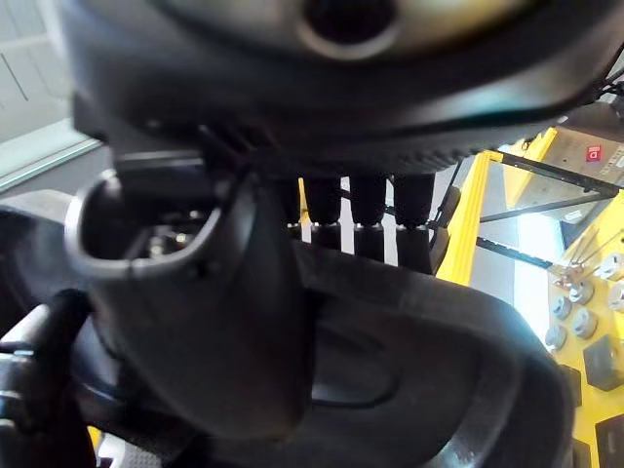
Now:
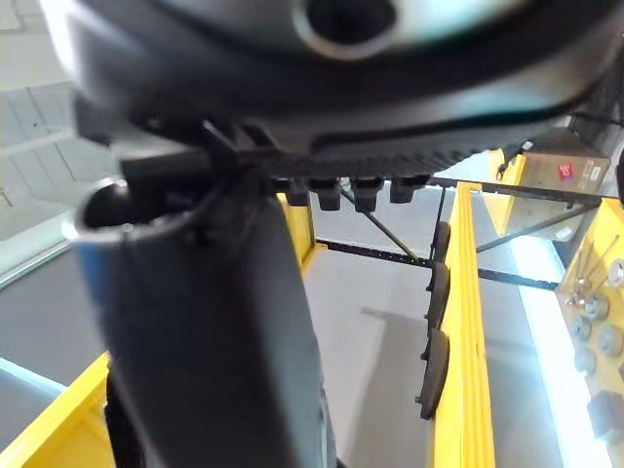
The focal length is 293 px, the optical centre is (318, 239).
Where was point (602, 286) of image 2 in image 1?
[592, 274]
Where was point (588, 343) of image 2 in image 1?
[563, 322]
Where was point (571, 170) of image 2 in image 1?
[600, 153]
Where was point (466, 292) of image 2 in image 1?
[459, 261]
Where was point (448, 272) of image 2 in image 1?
[448, 239]
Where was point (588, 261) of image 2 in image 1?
[587, 248]
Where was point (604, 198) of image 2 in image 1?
[621, 190]
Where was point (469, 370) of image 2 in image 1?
hidden
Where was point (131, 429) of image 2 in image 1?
on the gripper
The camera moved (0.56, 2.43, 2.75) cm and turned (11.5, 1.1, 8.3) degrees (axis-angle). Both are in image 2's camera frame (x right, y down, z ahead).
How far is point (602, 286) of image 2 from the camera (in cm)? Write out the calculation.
Match in image 1: (592, 274)
Lens distortion: small
Corrected for the turn = (592, 274) rotated by (-11.5, -1.1, -8.3) degrees = (596, 293)
Parallax in y = 293 − 286 = 7 px, too small to triangulate
Depth by eye ≈ 92.9 cm
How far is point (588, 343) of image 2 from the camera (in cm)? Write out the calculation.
Match in image 1: (563, 322)
Lens distortion: small
Corrected for the turn = (563, 322) rotated by (-11.5, -1.1, -8.3) degrees = (584, 349)
Parallax in y = 349 − 343 = 6 px, too small to triangulate
Depth by eye ≈ 93.7 cm
